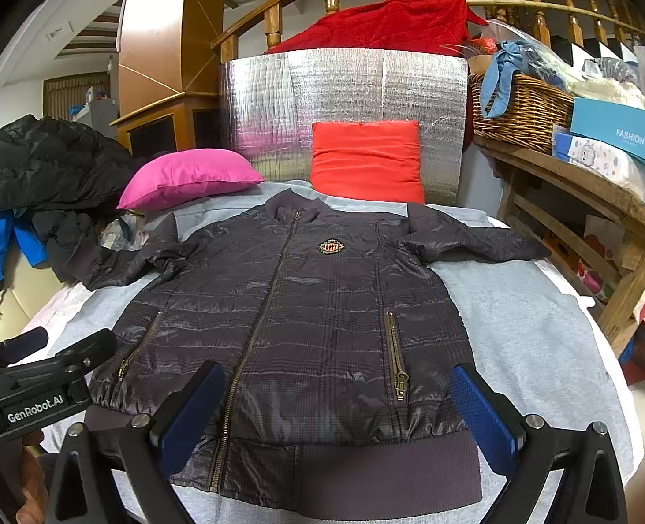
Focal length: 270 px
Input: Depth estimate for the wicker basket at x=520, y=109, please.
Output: Approximately 0.490 m.
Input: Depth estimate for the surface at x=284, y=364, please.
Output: Approximately 0.264 m.
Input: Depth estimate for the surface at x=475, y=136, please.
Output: Approximately 0.851 m.
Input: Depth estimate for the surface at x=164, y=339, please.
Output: Approximately 0.293 m.
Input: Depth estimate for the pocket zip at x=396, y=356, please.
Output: Approximately 0.268 m.
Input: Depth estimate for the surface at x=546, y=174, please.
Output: Approximately 0.486 m.
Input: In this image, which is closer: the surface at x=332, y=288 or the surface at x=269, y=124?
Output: The surface at x=332, y=288.
